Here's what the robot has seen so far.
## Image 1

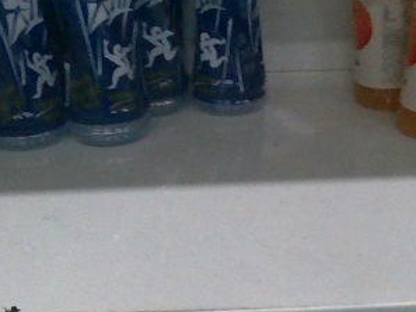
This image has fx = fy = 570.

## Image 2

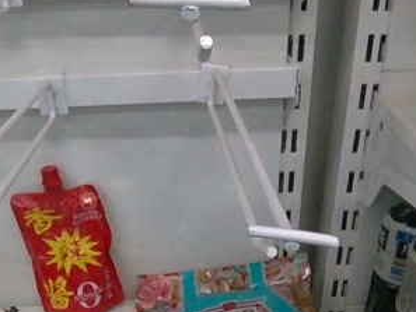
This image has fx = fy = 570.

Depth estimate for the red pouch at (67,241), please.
The red pouch at (67,241) is at a depth of 59.5 cm.
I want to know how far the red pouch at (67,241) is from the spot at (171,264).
A straight line from the red pouch at (67,241) to the spot at (171,264) would be 12.3 cm long.
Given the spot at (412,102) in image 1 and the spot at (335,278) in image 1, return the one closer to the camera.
Between the spot at (335,278) in image 1 and the spot at (412,102) in image 1, the nearer to the camera turns out to be the spot at (335,278) in image 1.
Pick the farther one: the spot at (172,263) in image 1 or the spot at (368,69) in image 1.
Of the spot at (172,263) in image 1 and the spot at (368,69) in image 1, the more remote from the camera is the spot at (368,69) in image 1.
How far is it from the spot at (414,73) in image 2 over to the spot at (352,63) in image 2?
distance from the spot at (414,73) in image 2 to the spot at (352,63) in image 2 is roughly 6.2 cm
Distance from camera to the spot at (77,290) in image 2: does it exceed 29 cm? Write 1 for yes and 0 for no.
1
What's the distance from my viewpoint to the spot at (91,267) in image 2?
Measured from the camera, the spot at (91,267) in image 2 is 60.3 cm away.
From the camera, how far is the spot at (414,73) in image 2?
The spot at (414,73) in image 2 has a depth from the camera of 57.2 cm.
